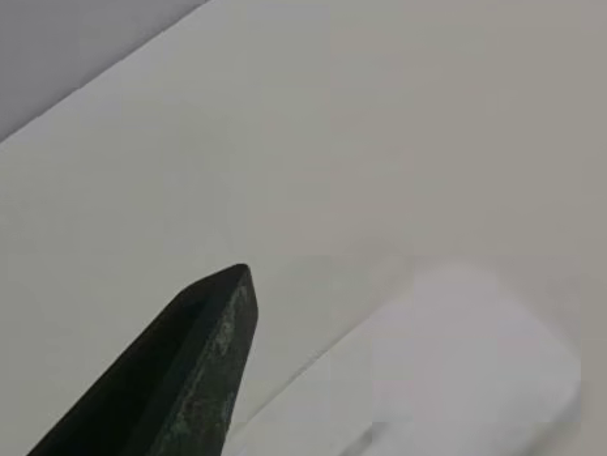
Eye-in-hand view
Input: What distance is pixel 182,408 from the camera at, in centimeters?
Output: 10
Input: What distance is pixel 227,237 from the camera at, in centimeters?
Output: 32
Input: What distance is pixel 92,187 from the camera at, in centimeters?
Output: 35
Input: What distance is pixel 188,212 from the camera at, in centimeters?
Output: 33
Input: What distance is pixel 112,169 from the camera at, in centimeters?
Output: 35
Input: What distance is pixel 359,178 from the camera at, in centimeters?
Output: 31
